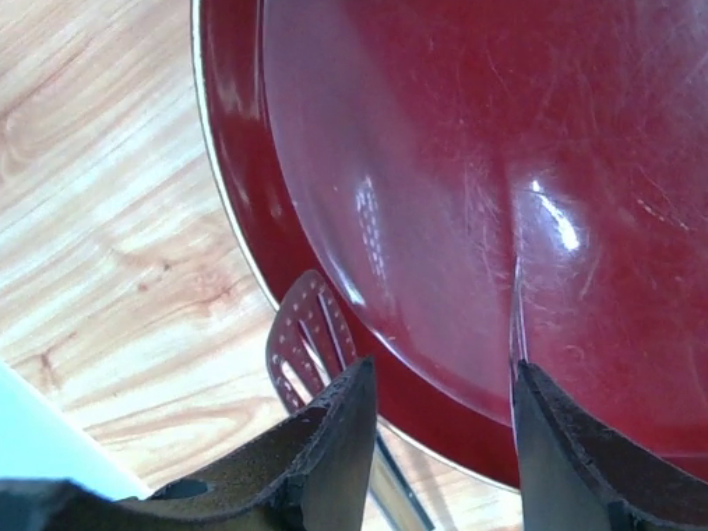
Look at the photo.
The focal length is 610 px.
- How far away does point (118, 85) sit from the point where this was shot? Give it in inches. Roughly is fine. Leave out the unit.
= 8
- How much distance separates the camera from point (166, 175)? Give it in inches. Roughly is fine. Leave out the unit.
= 9
- Checking: how far is point (39, 267) from my camera right now? Give it in inches. Roughly is fine. Leave out the unit.
= 10
- From the camera, how far is point (622, 217)? Give it in inches. Roughly is fine. Leave out the unit.
= 7
